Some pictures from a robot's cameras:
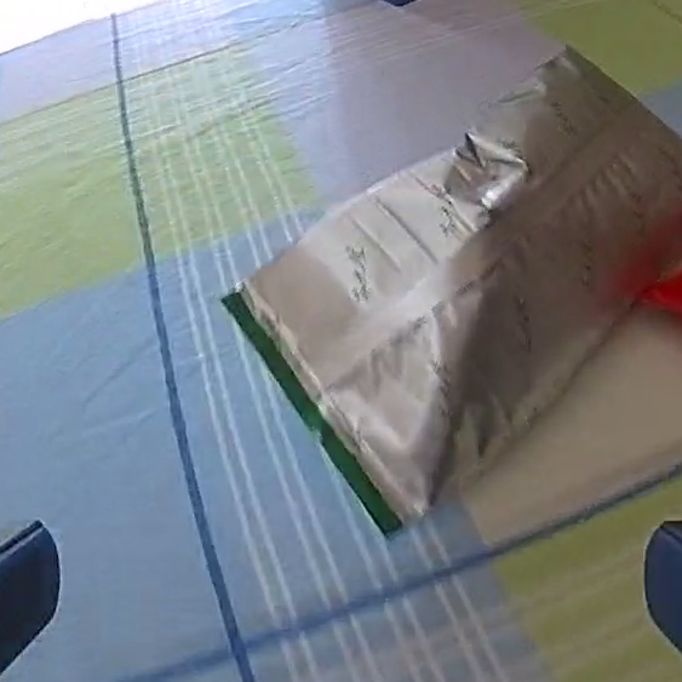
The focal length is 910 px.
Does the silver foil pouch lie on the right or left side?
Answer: Right
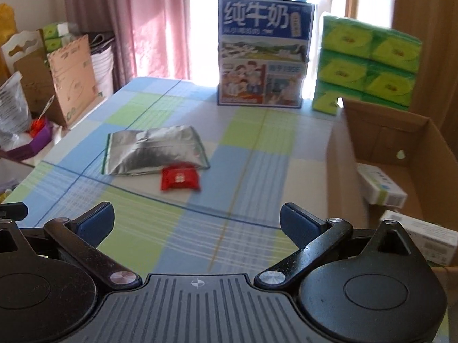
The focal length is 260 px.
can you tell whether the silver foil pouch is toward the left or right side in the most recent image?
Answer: Left
